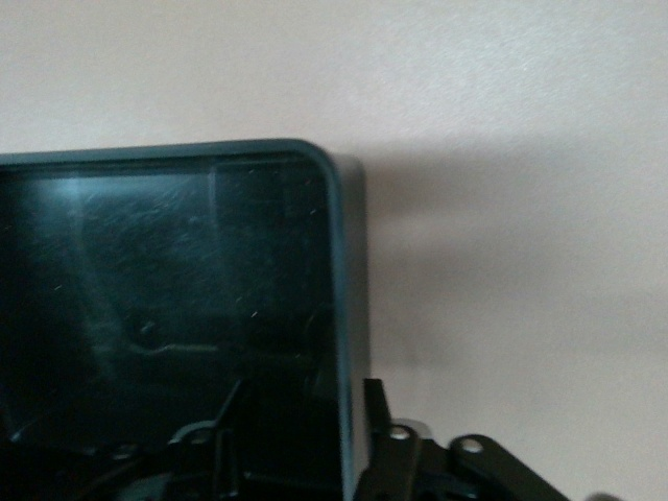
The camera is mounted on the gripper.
Input: Range to the point at column 303, row 188, in cm?
Output: Approximately 18.9 centimetres
Input: What's the depth to the point at column 598, row 218, in cm?
Output: Approximately 18.6 centimetres
Input: Report the point-to-point distance between the point at column 598, row 218 and the point at column 331, row 396. (Unit: cm)
Output: Approximately 16.0 centimetres
Input: Between the point at column 315, row 68 and the point at column 303, row 188, how far is it, in cm?
Output: Approximately 6.0 centimetres
Input: How far do you reckon the point at column 350, row 371 is from the point at column 233, row 51, in cm?
Output: Approximately 16.6 centimetres
